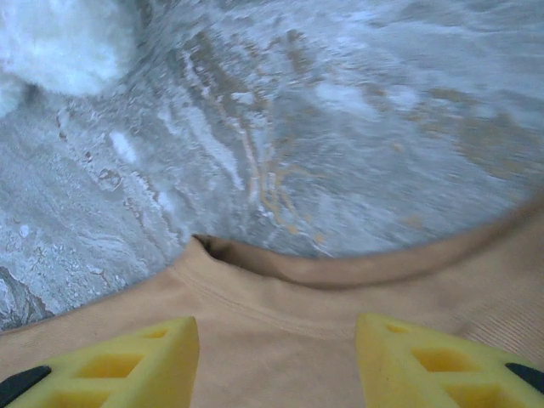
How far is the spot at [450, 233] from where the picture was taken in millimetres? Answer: Around 159 millimetres.
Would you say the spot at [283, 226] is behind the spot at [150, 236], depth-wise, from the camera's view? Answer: No.
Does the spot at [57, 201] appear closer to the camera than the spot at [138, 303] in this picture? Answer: No.
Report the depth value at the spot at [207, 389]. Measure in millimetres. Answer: Around 194 millimetres.
